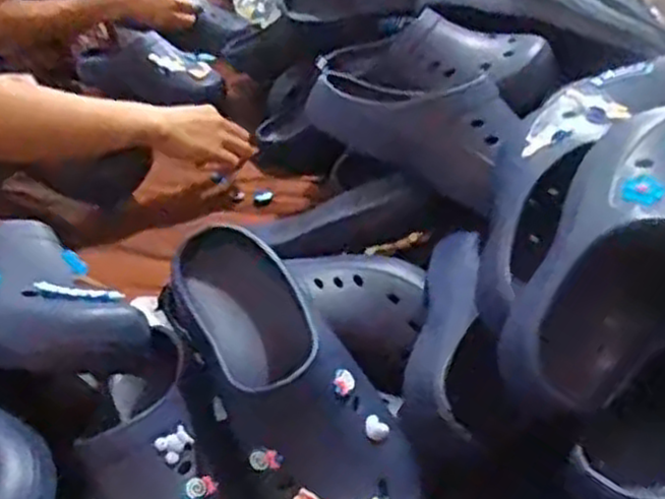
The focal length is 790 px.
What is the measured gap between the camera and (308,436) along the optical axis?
55.0 cm

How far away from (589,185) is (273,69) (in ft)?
2.458

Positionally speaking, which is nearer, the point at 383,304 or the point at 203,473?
the point at 203,473

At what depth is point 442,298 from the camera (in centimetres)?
66.4

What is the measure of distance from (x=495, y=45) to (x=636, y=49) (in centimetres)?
14.9

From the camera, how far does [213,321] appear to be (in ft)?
1.966

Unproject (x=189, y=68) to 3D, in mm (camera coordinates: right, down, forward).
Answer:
(-228, -288, 1268)

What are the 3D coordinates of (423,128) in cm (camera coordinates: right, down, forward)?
(8.7, -11.5, 76.4)

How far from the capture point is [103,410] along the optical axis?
2.058 ft

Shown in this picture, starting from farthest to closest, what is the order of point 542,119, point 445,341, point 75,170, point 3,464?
point 75,170
point 542,119
point 445,341
point 3,464

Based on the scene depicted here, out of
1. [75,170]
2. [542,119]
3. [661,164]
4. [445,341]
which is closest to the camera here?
[661,164]

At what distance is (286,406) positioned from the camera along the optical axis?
557 millimetres

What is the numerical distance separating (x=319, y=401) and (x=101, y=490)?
0.161 m

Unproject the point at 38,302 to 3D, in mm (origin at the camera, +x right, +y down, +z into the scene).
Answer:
(-218, 39, 575)

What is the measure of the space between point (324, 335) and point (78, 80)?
1015mm

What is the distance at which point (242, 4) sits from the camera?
165.7cm

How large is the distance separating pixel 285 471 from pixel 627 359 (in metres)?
0.246

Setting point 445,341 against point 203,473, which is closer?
point 203,473

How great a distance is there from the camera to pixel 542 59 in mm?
853

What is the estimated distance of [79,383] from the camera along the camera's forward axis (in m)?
0.634

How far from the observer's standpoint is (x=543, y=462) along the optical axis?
595 mm

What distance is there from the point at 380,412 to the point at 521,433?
119 mm
